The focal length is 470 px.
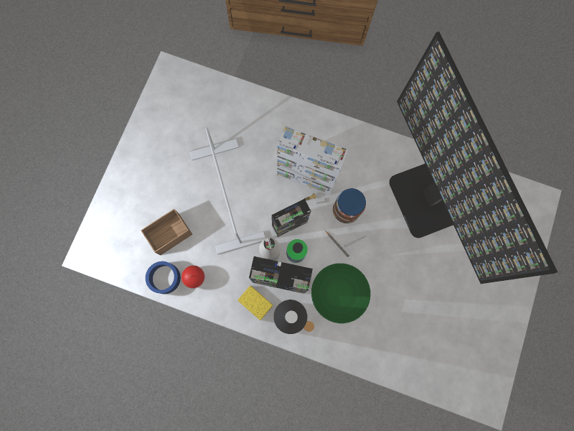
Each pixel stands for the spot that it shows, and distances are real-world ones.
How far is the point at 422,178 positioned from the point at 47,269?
166.1cm

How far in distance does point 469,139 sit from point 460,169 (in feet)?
0.383

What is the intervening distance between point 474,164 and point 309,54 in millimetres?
1439

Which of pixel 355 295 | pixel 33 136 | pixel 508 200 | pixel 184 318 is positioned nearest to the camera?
pixel 508 200

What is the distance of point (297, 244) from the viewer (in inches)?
54.04

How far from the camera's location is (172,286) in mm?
1425

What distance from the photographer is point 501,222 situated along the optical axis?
1.122 meters

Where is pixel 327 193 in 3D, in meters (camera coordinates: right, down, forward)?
(0.131, -0.071, 1.531)

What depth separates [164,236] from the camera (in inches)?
59.08

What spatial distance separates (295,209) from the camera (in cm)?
135.1

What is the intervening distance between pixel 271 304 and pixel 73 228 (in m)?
1.197

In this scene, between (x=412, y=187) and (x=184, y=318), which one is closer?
(x=412, y=187)

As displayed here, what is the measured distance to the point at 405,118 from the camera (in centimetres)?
144.1

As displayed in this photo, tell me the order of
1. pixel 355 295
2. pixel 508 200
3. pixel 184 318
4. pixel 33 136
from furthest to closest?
1. pixel 33 136
2. pixel 184 318
3. pixel 355 295
4. pixel 508 200

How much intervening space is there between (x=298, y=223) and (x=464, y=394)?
71.7 centimetres

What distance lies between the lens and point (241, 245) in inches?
58.72

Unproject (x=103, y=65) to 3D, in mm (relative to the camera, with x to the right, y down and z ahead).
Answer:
(-901, -735, 2333)

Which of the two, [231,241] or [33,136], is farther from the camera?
[33,136]

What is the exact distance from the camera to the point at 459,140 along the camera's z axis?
1175mm

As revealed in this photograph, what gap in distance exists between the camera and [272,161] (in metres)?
1.562

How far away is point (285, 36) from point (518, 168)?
1.308 meters

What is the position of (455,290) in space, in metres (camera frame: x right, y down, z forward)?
(0.530, 0.235, 1.490)

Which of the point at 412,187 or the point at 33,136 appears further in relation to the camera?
the point at 33,136
